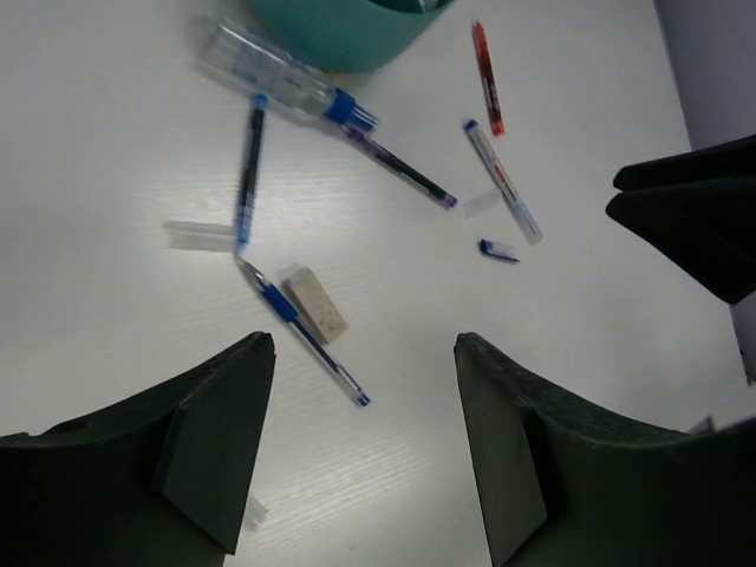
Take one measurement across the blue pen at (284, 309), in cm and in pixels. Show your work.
Real size ≈ 13.8 cm
Endpoints: (240, 258), (367, 404)
Size in the image = √((367 − 240)² + (404 − 258)²) = 194 px
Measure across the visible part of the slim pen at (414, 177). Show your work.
Real size ≈ 11.5 cm
Endpoints: (343, 128), (454, 205)
Size in the image = √((454 − 343)² + (205 − 128)²) = 135 px
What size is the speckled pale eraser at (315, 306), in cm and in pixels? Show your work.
Real size ≈ 5.5 cm
Endpoints: (294, 273), (336, 338)
Size in the image = √((336 − 294)² + (338 − 273)²) = 77 px
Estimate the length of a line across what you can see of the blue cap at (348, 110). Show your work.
Real size ≈ 3.8 cm
Endpoints: (333, 103), (376, 125)
Size in the image = √((376 − 333)² + (125 − 103)²) = 48 px
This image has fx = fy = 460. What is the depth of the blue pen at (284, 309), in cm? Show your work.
Depth = focal length × real size / size in the image = 460 × 13.8 / 194 = 32.7 cm
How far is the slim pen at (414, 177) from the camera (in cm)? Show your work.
Depth = focal length × real size / size in the image = 460 × 11.5 / 135 = 39.2 cm
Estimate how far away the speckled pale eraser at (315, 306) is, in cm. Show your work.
Depth = focal length × real size / size in the image = 460 × 5.5 / 77 = 32.9 cm
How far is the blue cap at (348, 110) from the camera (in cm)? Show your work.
Depth = focal length × real size / size in the image = 460 × 3.8 / 48 = 36.4 cm
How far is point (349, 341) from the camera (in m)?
0.34
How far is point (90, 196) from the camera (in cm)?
26.9
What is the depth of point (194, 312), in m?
0.29
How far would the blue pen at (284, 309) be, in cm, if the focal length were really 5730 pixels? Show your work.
Depth = focal length × real size / size in the image = 5730 × 13.8 / 194 = 407.6 cm
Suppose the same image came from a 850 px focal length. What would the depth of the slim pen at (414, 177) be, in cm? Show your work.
Depth = focal length × real size / size in the image = 850 × 11.5 / 135 = 72.4 cm
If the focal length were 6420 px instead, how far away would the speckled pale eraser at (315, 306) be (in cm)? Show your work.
Depth = focal length × real size / size in the image = 6420 × 5.5 / 77 = 458.6 cm
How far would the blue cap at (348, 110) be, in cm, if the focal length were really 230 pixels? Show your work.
Depth = focal length × real size / size in the image = 230 × 3.8 / 48 = 18.2 cm
